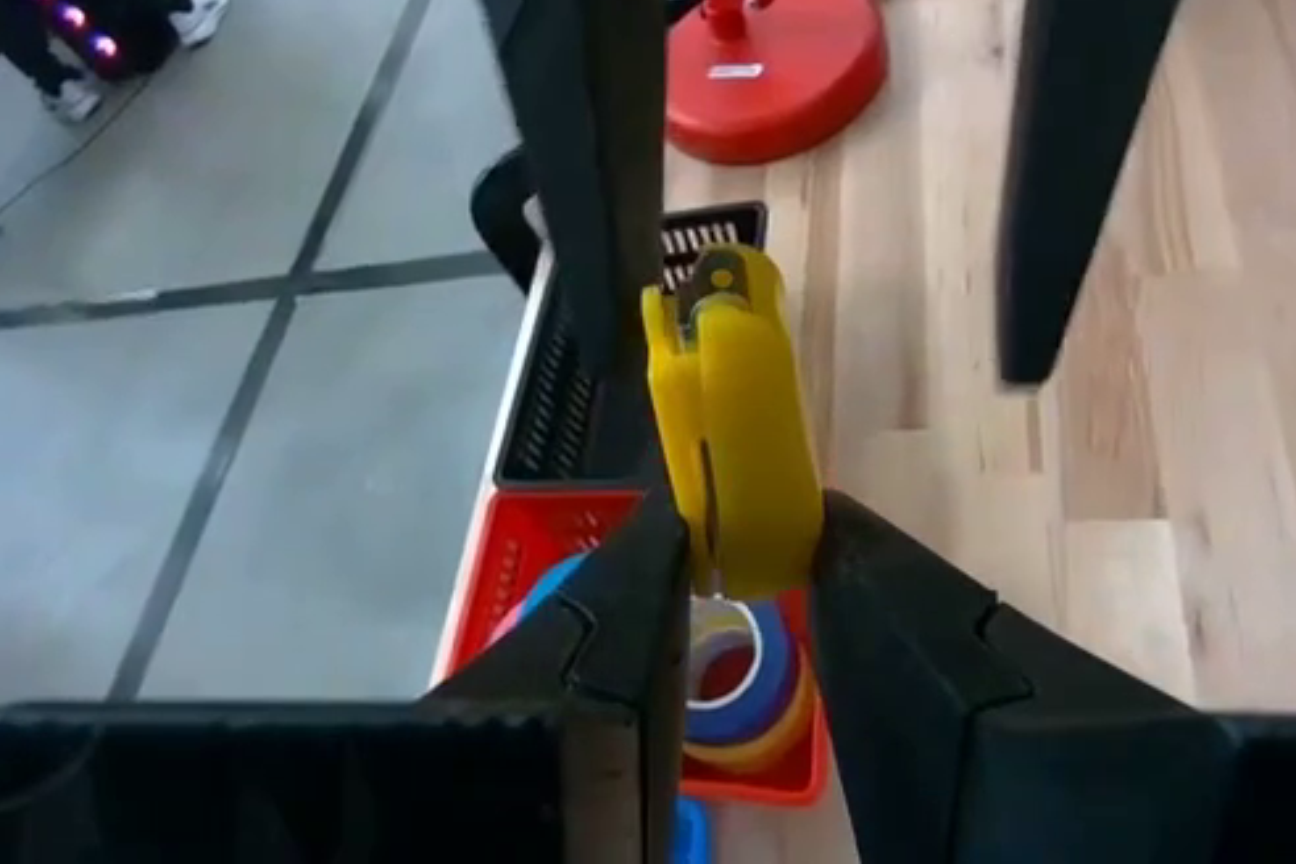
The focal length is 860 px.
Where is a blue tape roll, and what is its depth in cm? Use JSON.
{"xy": [730, 717], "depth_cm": 30.2}
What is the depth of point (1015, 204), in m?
0.08
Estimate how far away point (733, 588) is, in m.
0.10
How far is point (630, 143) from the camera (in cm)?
9.8
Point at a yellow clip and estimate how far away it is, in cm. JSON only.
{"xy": [720, 346], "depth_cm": 8.1}
